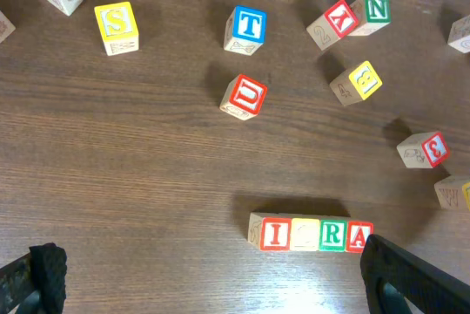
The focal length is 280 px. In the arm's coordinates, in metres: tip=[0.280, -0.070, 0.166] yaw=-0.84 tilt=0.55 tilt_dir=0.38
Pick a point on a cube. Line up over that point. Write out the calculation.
Cube: at (114, 14)
Spot straight below the gripper: (164, 203)
Error right in the image ≈ -0.048 m
Error up in the image ≈ 0.160 m
Image right, in the arm's axes = (cos(yaw), sin(yaw)) = (cos(-0.84), sin(-0.84)) = (0.667, -0.745)
Image up, in the arm's axes = (-sin(yaw), cos(yaw)) = (0.745, 0.667)
Move = error right × image right + error up × image up = -0.048 × (0.667, -0.745) + 0.160 × (0.745, 0.667) = (0.087, 0.142) m
Target = tip + move = (0.280, -0.070) + (0.087, 0.142) = (0.367, 0.072) m
Length of the move = √(0.087² + 0.142²) = 0.167 m
Lined up before moving (within 0.02 m)? 0.167 ≥ 0.02, so no
